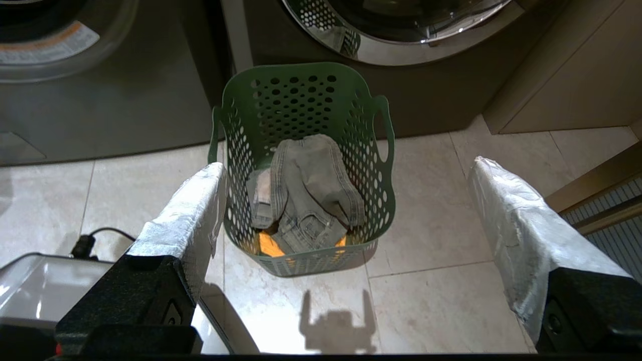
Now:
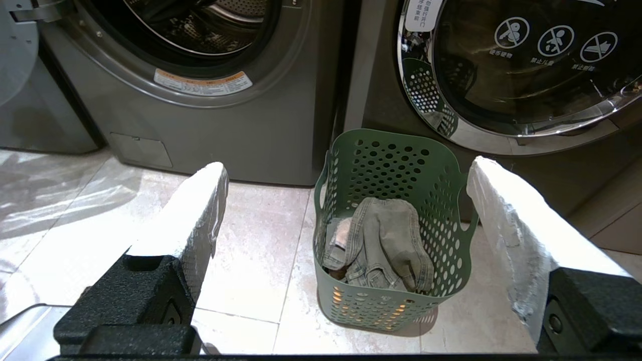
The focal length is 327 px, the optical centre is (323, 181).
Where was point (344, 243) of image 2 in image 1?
[268, 199]
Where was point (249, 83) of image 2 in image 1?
[94, 36]
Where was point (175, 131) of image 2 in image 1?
[24, 115]
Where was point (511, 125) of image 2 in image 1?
[414, 29]
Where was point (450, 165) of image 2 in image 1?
[360, 88]
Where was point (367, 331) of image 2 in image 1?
[314, 274]
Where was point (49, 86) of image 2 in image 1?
out of view
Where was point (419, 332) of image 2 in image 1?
[363, 260]
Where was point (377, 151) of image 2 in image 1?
[279, 88]
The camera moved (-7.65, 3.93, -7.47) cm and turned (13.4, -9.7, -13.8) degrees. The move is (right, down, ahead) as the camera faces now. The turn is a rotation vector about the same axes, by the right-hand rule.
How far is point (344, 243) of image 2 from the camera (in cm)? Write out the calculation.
Same point in image 1: (268, 199)
Lens distortion: small
With the camera's turn undone = (268, 199) rotated by (-13.4, 9.7, 13.8) degrees = (310, 269)
Shift in x = 310 − 344 = -34 px
Pixels from centre = 310 − 323 = -13 px
Depth = (focal length × move right − pixels from centre × move ahead) / shift = (327 × (-7.65) − (-13) × (-7.47)) / (-34) = (-2501.55 − 97.11) / (-34) = -2598.66 / (-34) = 76.4 cm
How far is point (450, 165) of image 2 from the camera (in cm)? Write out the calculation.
Same point in image 1: (360, 88)
Lens distortion: small
With the camera's turn undone = (360, 88) rotated by (-13.4, 9.7, 13.8) degrees = (427, 182)
Shift in x = 427 − 450 = -23 px
Pixels from centre = 427 − 323 = 104 px
Depth = (focal length × move right − pixels from centre × move ahead) / shift = (327 × (-7.65) − 104 × (-7.47)) / (-23) = (-2501.55 − (-776.88)) / (-23) = -1724.67 / (-23) = 75.0 cm
